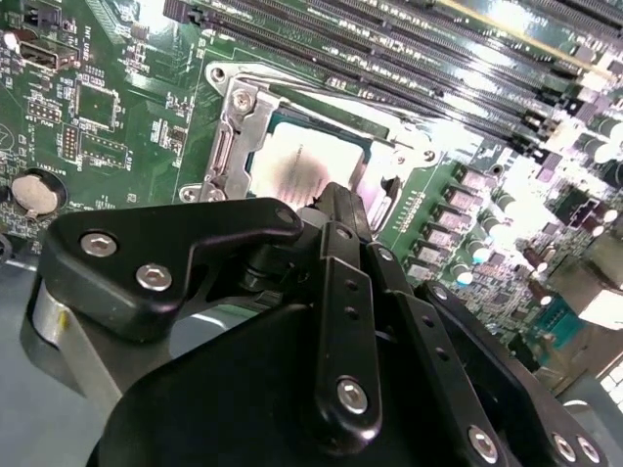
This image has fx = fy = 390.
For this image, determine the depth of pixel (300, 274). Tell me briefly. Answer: Around 11.3 cm.
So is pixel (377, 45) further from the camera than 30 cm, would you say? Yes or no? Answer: no
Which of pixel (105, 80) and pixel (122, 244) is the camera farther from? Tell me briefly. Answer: Pixel (105, 80) is further away.
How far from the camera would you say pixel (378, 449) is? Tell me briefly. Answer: About 6.5 cm.
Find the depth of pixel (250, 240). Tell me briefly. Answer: Estimated at 10.3 cm.
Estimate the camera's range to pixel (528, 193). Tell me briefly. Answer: Close to 17.9 cm.
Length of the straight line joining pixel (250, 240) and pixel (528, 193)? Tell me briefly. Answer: They're about 14.1 cm apart.
